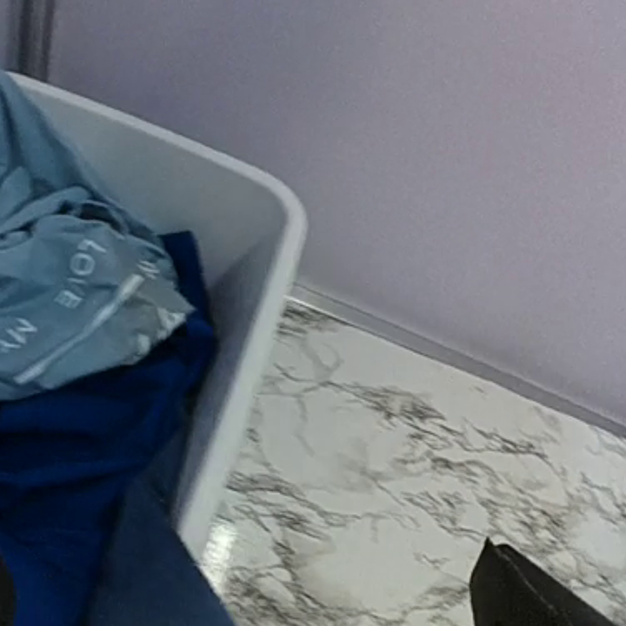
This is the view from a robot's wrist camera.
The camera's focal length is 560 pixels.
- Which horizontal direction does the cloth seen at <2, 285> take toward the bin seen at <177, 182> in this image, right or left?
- right
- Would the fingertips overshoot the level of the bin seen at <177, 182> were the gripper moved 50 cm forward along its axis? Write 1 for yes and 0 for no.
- 1
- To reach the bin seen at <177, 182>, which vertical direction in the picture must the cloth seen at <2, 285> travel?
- up
